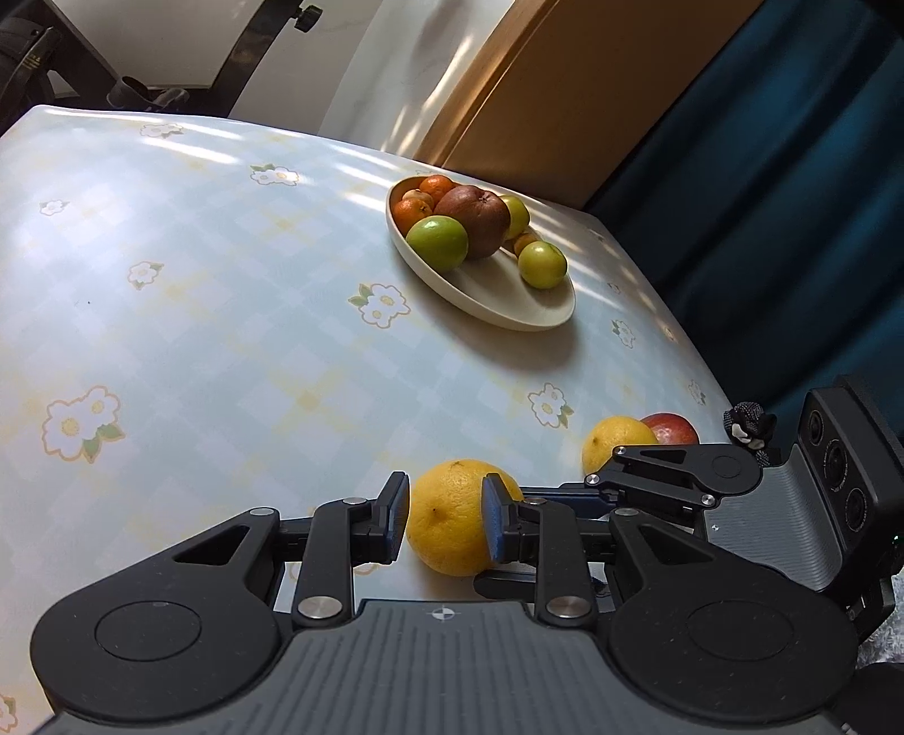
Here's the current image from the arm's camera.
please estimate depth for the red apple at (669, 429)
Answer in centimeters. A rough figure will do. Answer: roughly 30 cm
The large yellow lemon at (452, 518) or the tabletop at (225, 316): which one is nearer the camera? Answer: the large yellow lemon
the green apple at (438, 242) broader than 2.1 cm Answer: yes
